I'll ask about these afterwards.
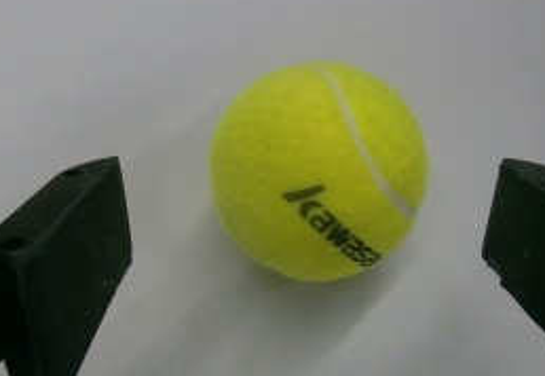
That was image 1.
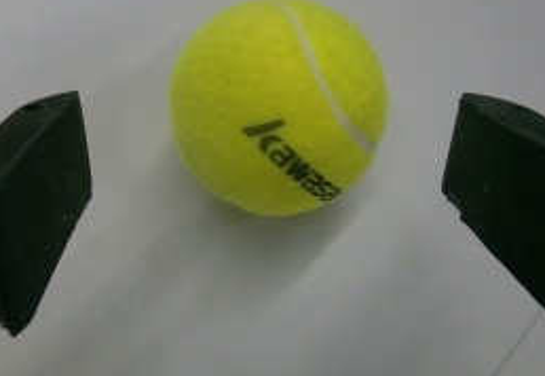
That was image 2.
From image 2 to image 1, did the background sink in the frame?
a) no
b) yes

b)

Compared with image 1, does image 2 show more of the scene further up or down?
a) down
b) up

a)

